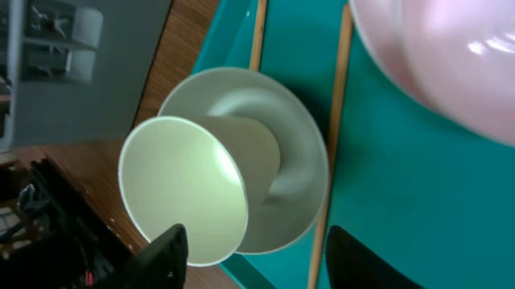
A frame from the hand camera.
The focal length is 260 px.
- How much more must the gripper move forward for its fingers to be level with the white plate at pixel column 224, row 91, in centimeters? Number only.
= 10.5
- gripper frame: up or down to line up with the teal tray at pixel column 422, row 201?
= down
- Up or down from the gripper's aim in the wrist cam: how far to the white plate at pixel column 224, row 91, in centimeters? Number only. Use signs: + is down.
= -2.9
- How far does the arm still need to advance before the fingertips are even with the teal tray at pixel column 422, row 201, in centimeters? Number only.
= 6.2
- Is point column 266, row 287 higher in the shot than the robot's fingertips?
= no
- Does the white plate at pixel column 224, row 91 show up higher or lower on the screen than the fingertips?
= higher
